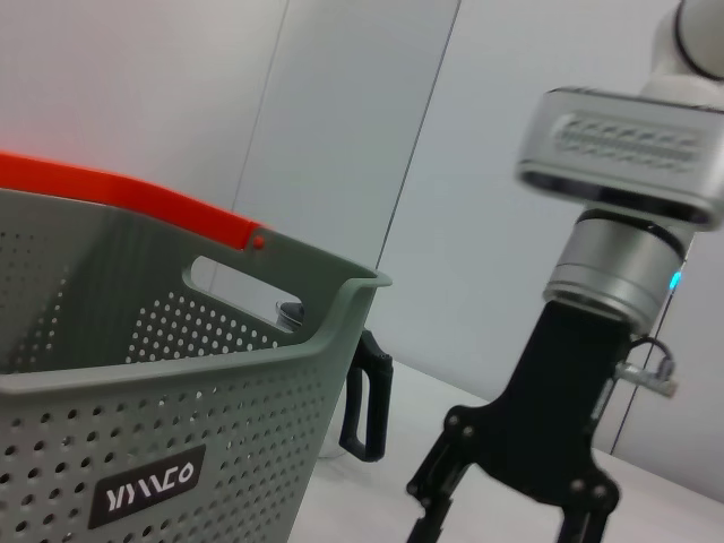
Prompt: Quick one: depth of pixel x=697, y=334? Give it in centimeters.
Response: 84.9 cm.

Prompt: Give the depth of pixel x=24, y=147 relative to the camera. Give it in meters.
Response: 0.469 m.

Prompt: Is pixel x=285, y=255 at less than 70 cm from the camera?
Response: Yes.

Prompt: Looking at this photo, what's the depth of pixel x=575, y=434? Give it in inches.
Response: 12.3 in.

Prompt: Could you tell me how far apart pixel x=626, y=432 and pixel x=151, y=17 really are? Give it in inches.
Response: 29.0 in.

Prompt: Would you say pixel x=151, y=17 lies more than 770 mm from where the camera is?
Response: No.

